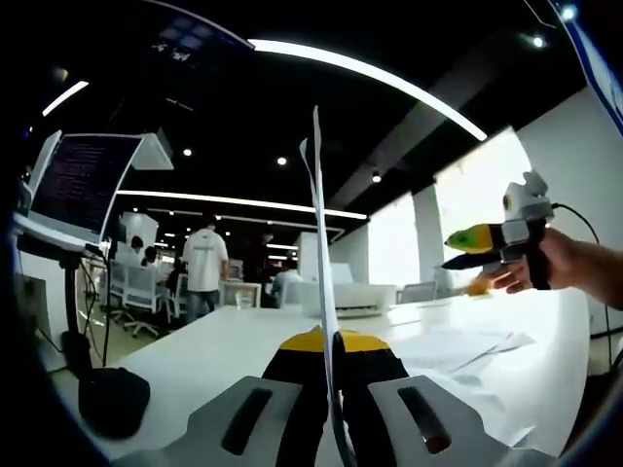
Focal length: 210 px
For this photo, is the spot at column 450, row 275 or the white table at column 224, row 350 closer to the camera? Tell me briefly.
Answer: That would be the white table at column 224, row 350.
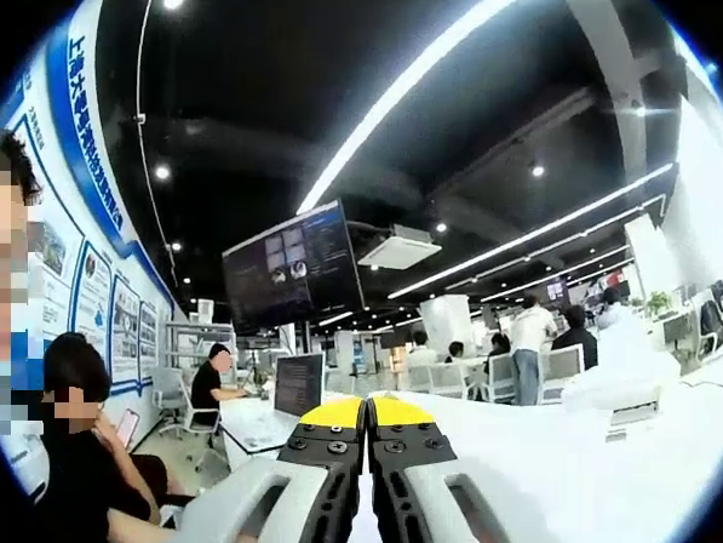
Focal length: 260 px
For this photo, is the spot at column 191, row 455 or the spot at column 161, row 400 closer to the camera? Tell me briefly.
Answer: That would be the spot at column 191, row 455.
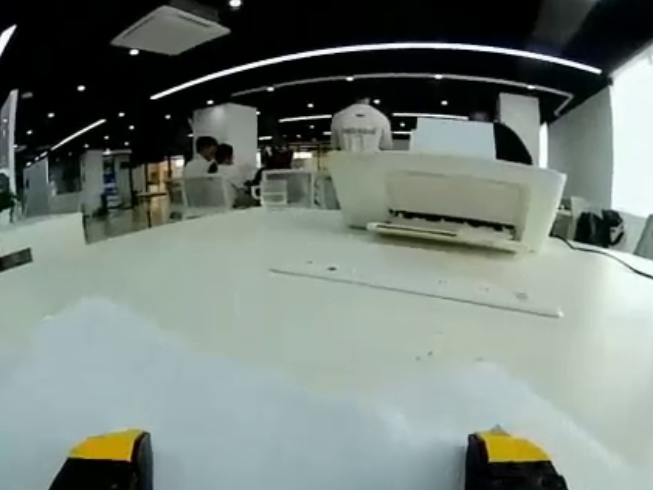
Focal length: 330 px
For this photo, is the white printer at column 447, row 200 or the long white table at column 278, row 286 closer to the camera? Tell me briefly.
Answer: That would be the long white table.
